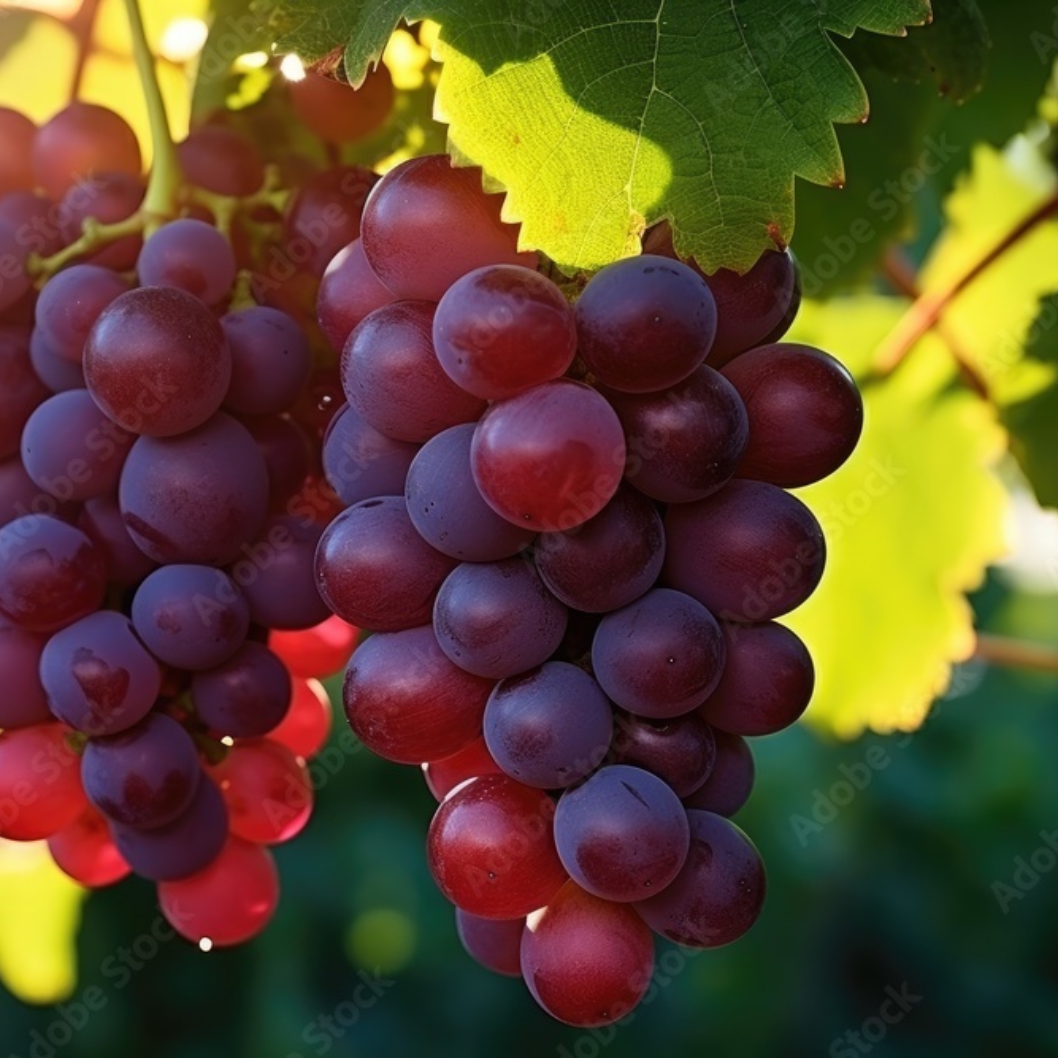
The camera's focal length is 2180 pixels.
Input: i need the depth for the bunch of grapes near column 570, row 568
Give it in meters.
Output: Estimated at 0.28 m.
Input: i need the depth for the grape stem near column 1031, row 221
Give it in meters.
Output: Estimated at 0.42 m.
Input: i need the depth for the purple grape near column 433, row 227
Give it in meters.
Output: Estimated at 0.28 m.
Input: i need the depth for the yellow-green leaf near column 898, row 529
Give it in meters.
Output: Estimated at 0.48 m.
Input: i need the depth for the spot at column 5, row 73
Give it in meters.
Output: Estimated at 0.41 m.
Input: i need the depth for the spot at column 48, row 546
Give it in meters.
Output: Estimated at 0.31 m.
